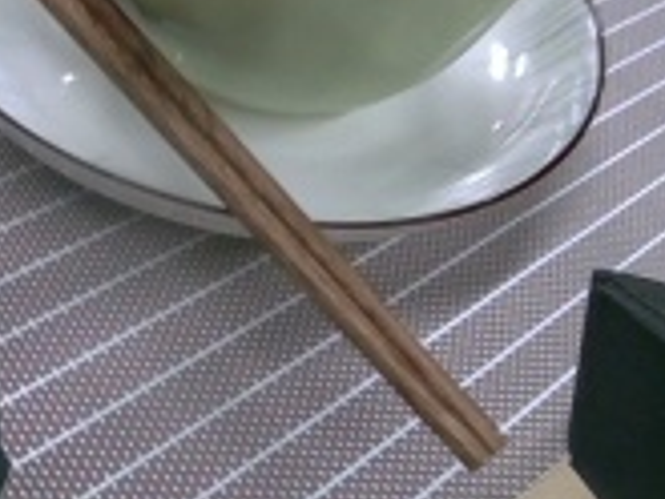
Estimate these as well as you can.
Ranking the point at 130,183 and the point at 602,203 by distance from the camera, which comes out farther?
the point at 602,203
What distance separates the point at 26,303 from the camera?
18.1 centimetres
camera to the point at 199,315 distance pls
19.3 centimetres
Not the pixel distance, the real one: how far is the point at 602,203 from the point at 268,424?
12.3 centimetres
How far into the scene is the point at 14,259, counting from the camera?
18.7 centimetres
What's the camera's distance to the point at 268,424?
18.2 centimetres
